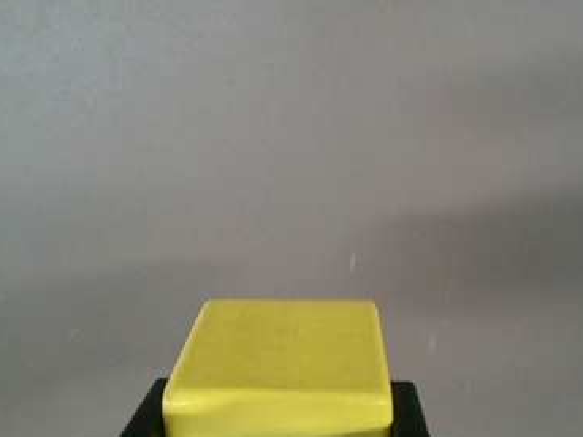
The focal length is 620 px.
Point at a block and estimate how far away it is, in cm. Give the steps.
Pixel: (278, 399)
Edge pixels: (167, 435), (388, 435)
Size in pixels = 388 - 167 = 221 px
Actual size ≈ 4.7 cm
Depth = focal length × actual size / size in pixels = 620 × 4.7 / 221 = 13.2 cm
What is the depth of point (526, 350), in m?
0.35
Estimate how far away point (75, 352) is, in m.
0.37
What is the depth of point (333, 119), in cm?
32.4
